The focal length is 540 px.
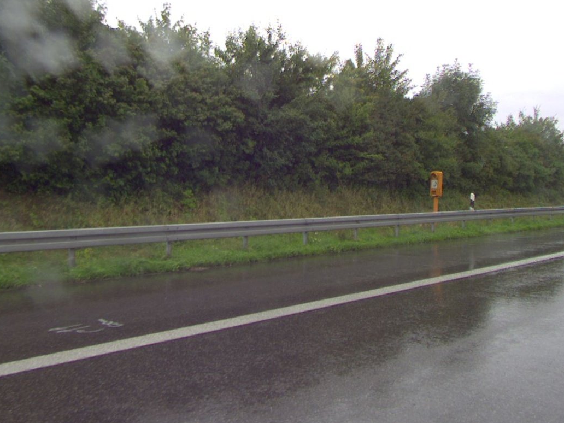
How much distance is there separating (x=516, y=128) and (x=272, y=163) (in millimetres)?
21860

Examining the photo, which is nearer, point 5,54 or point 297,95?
point 5,54

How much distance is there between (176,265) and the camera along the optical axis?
389 inches

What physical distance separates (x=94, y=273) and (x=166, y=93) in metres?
7.06

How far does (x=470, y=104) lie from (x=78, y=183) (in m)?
20.2

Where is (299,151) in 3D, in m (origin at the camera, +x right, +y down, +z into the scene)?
(0.60, -2.07, 19.54)

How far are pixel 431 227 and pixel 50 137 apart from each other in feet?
38.0

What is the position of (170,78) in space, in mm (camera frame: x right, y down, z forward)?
(-3049, -3497, 14426)

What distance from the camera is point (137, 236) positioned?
9.76m

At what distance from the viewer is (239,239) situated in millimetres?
12270

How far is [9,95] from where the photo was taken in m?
11.8

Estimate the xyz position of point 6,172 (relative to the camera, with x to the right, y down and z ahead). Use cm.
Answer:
(-659, -88, 1235)

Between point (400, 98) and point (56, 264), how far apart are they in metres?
19.5

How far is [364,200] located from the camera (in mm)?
21386

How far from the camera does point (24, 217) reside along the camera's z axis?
11.7 m

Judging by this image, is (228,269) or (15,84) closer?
(228,269)

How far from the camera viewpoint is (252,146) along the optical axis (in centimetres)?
1789

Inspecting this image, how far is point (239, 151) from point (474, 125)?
48.0 feet

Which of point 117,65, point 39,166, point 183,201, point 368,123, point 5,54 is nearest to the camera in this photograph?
point 5,54

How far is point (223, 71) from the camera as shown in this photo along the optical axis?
17.4 m

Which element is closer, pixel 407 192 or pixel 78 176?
pixel 78 176

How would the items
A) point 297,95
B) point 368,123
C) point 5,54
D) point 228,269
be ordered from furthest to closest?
point 368,123, point 297,95, point 5,54, point 228,269

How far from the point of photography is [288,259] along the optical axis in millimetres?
12070
